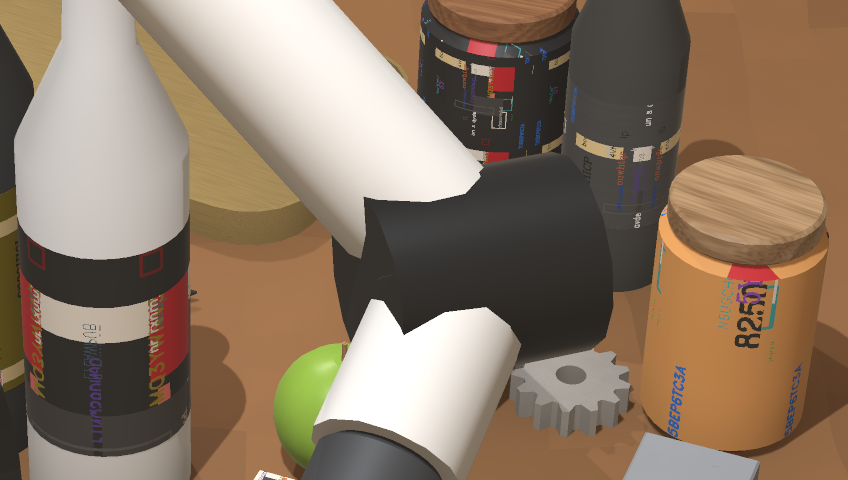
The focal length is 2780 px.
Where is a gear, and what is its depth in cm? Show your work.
Position in the image: (571, 392)
Endpoints: (515, 409), (629, 384)
Size in the image = √((629 - 515)² + (409 - 384)²) = 117 px
Actual size ≈ 5.7 cm
Depth = focal length × actual size / size in the image = 2780 × 5.7 / 117 = 135.4 cm
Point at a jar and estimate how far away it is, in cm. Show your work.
Position in the image: (734, 303)
Endpoints: (651, 290), (817, 316)
Size in the image = √((817 - 651)² + (316 - 290)²) = 168 px
Actual size ≈ 7.9 cm
Depth = focal length × actual size / size in the image = 2780 × 7.9 / 168 = 130.7 cm
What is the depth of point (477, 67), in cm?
142.4
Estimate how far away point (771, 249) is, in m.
1.277
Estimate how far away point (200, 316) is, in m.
1.420
